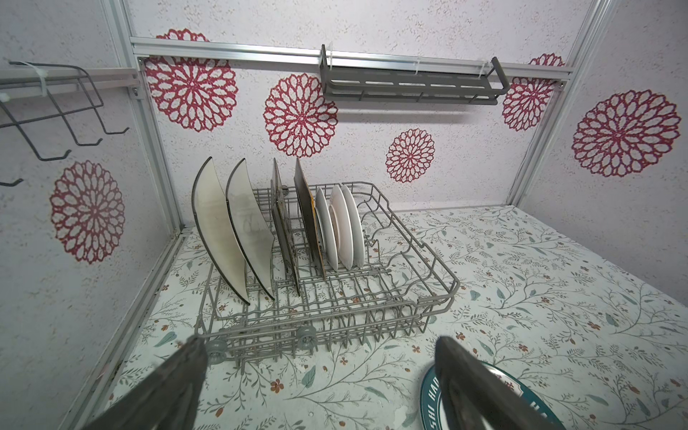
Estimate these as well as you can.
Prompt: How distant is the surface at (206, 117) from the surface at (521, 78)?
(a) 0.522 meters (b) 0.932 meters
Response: b

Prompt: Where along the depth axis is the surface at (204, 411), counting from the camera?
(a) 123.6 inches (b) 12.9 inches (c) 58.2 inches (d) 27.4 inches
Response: b

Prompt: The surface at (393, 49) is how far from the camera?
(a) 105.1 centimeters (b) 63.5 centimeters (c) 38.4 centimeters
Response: b

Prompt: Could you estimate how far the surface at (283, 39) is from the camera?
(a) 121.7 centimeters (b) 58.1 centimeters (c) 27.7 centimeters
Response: b

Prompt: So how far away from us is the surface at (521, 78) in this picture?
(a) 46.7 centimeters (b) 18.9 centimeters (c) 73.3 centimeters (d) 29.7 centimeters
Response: c

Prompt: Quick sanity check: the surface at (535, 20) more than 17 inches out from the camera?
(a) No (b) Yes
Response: b

